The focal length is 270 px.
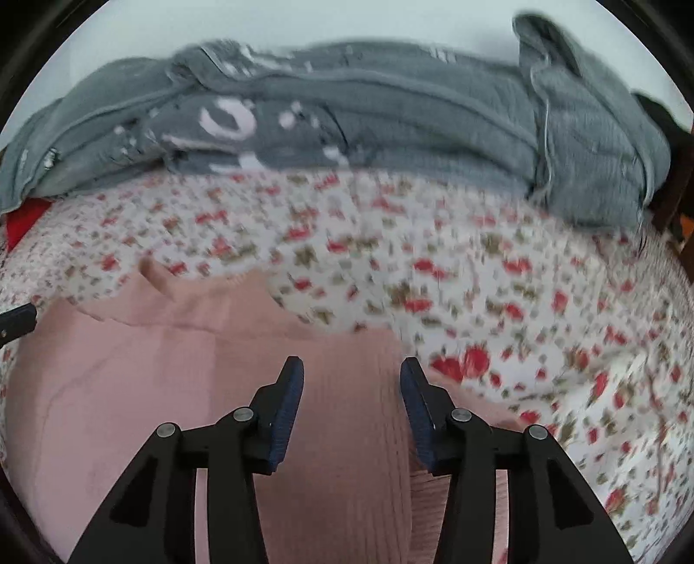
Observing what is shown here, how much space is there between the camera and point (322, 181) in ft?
1.045

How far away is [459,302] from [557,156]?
290 millimetres

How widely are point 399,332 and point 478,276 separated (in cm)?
10.1

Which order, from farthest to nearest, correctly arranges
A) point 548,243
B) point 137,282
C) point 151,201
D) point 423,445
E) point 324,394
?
1. point 151,201
2. point 548,243
3. point 137,282
4. point 324,394
5. point 423,445

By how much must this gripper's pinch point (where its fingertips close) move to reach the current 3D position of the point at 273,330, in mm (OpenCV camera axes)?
(-50, -15, 31)

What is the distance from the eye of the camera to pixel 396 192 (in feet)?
1.000

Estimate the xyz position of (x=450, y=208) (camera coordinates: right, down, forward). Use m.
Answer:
(0.116, -0.103, 0.289)

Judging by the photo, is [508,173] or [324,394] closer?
[324,394]

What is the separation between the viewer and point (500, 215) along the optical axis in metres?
0.290

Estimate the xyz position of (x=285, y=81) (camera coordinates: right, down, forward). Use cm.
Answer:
(-9.2, -29.7, 27.5)

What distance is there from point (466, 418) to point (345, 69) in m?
0.400

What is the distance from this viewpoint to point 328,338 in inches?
6.07

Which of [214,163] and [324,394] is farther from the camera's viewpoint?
[214,163]

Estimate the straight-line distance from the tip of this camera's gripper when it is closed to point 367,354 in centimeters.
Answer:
1.5

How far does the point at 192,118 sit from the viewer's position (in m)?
0.281

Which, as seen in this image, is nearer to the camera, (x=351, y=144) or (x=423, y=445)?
(x=423, y=445)

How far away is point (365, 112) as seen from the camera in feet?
0.939

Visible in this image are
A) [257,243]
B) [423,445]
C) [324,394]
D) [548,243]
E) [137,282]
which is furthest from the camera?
[548,243]

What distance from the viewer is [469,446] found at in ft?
0.203

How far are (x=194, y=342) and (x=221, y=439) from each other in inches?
4.07

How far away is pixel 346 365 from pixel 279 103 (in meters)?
0.350

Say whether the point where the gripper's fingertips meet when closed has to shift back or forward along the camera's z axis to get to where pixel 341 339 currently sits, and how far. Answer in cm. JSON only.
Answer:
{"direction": "forward", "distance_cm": 2.3}

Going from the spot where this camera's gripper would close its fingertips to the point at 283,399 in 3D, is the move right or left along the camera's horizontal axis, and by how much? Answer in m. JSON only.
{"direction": "left", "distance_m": 0.025}

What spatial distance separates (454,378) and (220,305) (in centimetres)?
16.2

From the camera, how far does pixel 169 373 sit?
12.9cm

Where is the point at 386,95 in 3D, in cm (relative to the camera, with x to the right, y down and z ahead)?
(4.3, -25.0, 26.5)

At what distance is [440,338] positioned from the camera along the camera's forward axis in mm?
172
